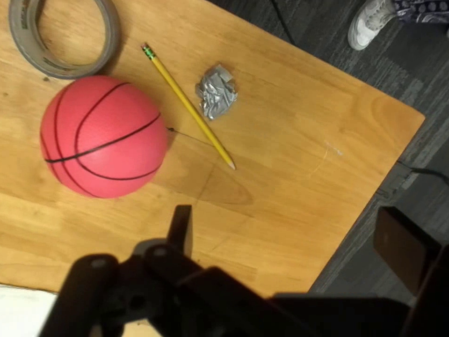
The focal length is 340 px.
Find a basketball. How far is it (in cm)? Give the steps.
Position in the image: (103, 131)
Endpoints: (43, 117), (163, 157)
Apparent size = sqrt((163 - 43)^2 + (157 - 117)^2) = 126 px
Real size ≈ 11.2 cm
Depth = focal length * real size / apparent size = 340 * 11.2 / 126 = 30.2 cm
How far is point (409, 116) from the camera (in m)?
0.446
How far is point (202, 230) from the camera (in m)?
0.480
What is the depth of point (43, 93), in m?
0.378
